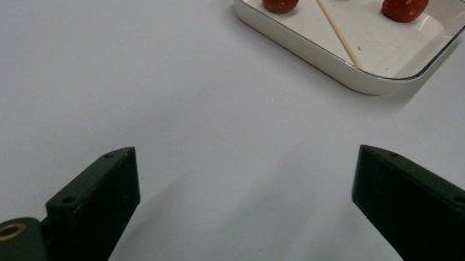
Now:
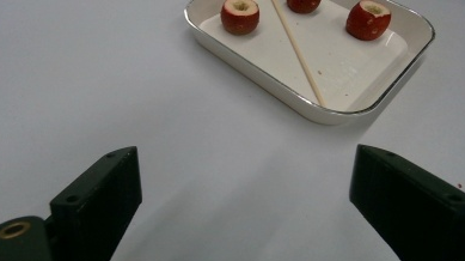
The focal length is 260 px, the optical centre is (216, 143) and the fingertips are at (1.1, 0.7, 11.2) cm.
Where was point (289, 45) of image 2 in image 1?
[328, 23]
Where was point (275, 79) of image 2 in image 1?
[315, 43]
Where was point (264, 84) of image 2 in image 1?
[307, 54]
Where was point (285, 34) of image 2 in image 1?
[322, 14]
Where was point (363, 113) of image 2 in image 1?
[409, 80]
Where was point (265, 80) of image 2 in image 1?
[306, 47]
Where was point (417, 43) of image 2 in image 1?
[454, 26]
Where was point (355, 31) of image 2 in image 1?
[392, 13]
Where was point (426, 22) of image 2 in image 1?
[463, 3]
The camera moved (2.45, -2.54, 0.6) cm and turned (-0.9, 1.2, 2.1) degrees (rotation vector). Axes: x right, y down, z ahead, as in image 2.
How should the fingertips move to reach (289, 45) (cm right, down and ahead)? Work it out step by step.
Match in image 1: (328, 23)
Lens distortion: small
With the camera's turn undone = (328, 23) rotated by (0.9, -1.2, -2.1) degrees = (318, 15)
Disparity in y = 15 - 45 = -30 px
Pixels from centre = 15 - 143 = -128 px
Depth = (focal length × move down - pixels from centre × move ahead) / disparity = (260 × (-2.54) - (-128) × 0.6) / (-30) = (-660.4 - (-76.8)) / (-30) = -583.6 / (-30) = 19.5 cm
Right of the camera = (x - centre x) × depth / focal length = (289 - 216) × 19.5 / 260 = 5.5 cm
Down from the camera = (y - centre y) × depth / focal length = (45 - 143) × 19.5 / 260 = -7.3 cm
From the fingertips = (right, down, depth) - fingertips = (5.5, -7.3, 19.5) - (1.1, 0.7, 11.2) = (4.4, -8.0, 8.3) cm
Would closing now pinch that exact spot? no
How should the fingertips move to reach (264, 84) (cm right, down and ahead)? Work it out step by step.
Match in image 1: (307, 54)
Lens distortion: small
With the camera's turn undone = (307, 54) rotated by (0.9, -1.2, -2.1) degrees = (298, 47)
Disparity in y = 47 - 84 = -37 px
Pixels from centre = 47 - 143 = -96 px
Depth = (focal length × move down - pixels from centre × move ahead) / disparity = (260 × (-2.54) - (-96) × 0.6) / (-37) = (-660.4 - (-57.6)) / (-37) = -602.8 / (-37) = 16.3 cm
Right of the camera = (x - centre x) × depth / focal length = (264 - 216) × 16.3 / 260 = 3.0 cm
Down from the camera = (y - centre y) × depth / focal length = (84 - 143) × 16.3 / 260 = -3.7 cm
From the fingertips = (right, down, depth) - fingertips = (3.0, -3.7, 16.3) - (1.1, 0.7, 11.2) = (1.9, -4.4, 5.1) cm
Would closing now pinch that exact spot? no
